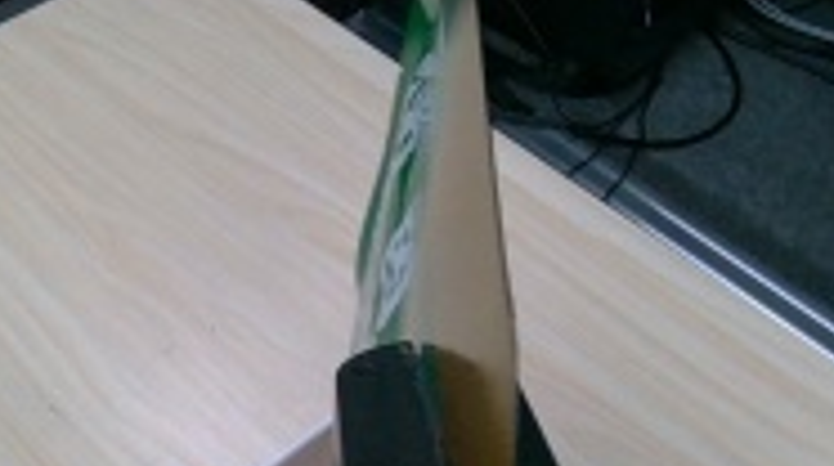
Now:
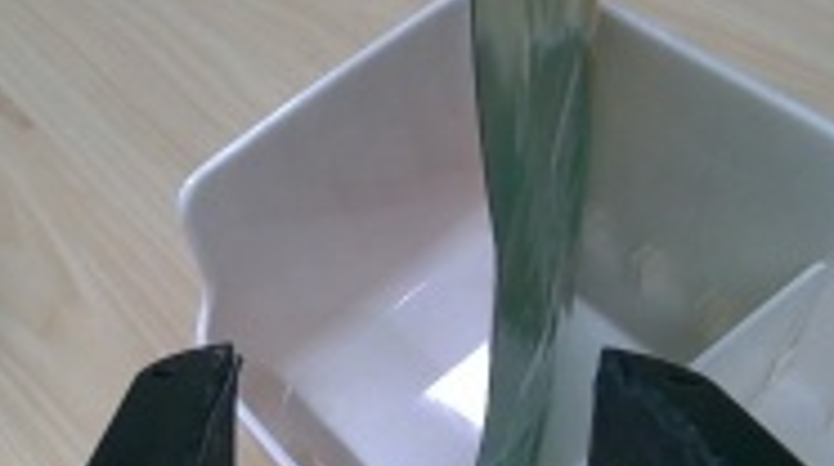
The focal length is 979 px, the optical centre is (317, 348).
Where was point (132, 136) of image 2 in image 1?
out of view
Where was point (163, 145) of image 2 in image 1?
[8, 440]
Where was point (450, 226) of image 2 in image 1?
out of view
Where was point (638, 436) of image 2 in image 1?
on the gripper
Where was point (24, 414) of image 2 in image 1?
out of view
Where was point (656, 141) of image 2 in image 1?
out of view
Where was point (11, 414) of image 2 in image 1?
out of view
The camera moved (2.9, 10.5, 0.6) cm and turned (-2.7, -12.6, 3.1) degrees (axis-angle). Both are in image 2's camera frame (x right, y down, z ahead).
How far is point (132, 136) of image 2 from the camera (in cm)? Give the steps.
Match in image 1: out of view, so can't triangulate
Depth ~ 40.6 cm
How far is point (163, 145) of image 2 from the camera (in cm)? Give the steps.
Match in image 1: (8, 440)
Lens distortion: small
Without the rotation = (8, 440) rotated by (2.7, 12.6, -3.1) degrees = (237, 401)
Parallax in y = 401 - 145 = 256 px
Pixels from centre = 401 - 348 = 53 px
Depth = (focal length * move down - pixels from centre * move ahead) / parallax = (979 * 10.5 - 53 * 0.6) / 256 = (10279.5 - 31.8) / 256 = 10247.7 / 256 = 40.0 cm
